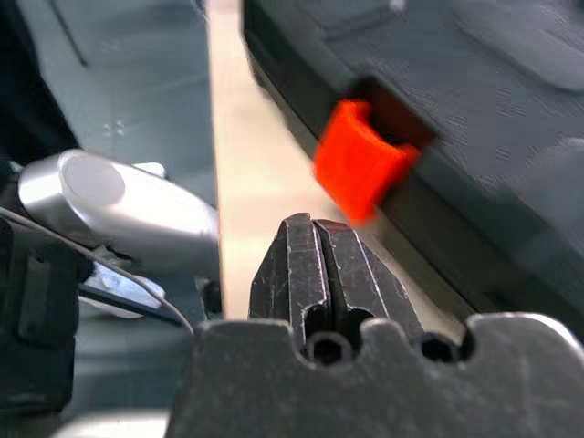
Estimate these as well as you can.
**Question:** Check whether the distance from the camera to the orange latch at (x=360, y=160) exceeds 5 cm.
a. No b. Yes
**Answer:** b. Yes

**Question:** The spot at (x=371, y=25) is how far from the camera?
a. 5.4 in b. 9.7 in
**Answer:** a. 5.4 in

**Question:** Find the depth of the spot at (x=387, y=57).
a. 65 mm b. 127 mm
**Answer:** b. 127 mm

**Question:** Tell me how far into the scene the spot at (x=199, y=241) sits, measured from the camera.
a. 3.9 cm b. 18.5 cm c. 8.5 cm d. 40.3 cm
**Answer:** d. 40.3 cm

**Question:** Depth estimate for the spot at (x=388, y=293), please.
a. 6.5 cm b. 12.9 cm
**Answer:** a. 6.5 cm

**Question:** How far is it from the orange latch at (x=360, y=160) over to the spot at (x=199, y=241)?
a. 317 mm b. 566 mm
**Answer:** a. 317 mm

